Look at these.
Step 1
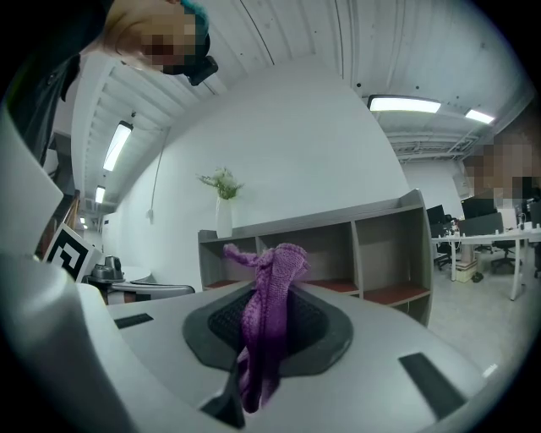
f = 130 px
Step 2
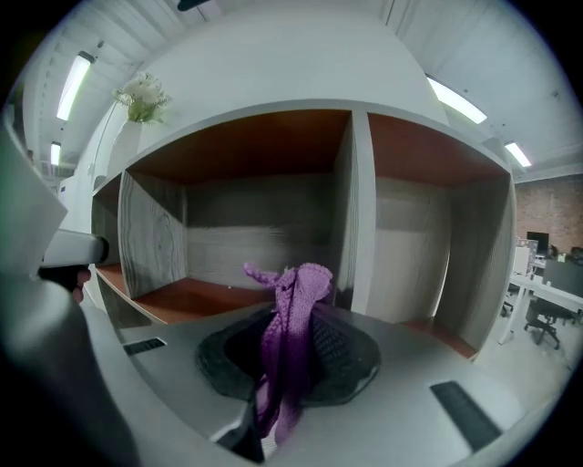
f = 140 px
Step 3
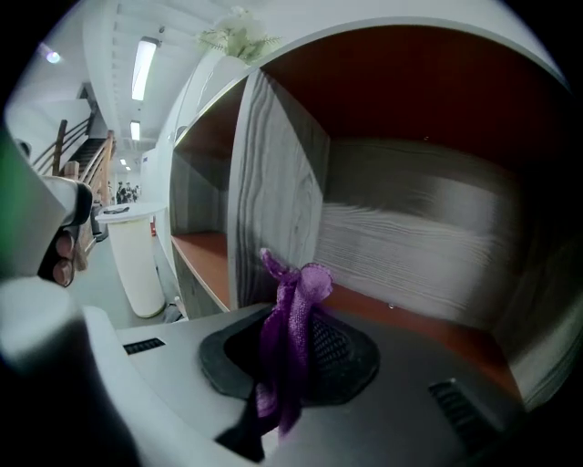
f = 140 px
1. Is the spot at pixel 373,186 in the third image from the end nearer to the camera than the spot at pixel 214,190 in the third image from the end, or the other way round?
spot at pixel 373,186 in the third image from the end
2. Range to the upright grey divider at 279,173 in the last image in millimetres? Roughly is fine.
108
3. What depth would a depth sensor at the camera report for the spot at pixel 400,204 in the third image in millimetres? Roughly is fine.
138
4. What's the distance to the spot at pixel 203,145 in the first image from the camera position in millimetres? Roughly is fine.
862
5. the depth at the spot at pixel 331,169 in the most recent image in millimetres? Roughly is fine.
183
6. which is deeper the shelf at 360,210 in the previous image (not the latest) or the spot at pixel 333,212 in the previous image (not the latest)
spot at pixel 333,212 in the previous image (not the latest)
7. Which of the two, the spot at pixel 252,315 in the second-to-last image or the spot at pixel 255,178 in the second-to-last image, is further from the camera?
spot at pixel 255,178 in the second-to-last image
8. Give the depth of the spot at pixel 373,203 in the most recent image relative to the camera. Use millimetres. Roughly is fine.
157
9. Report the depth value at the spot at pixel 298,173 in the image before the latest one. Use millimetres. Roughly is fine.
217
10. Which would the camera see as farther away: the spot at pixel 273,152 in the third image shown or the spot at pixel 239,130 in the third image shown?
spot at pixel 273,152 in the third image shown
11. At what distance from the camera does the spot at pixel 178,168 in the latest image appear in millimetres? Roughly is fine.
248
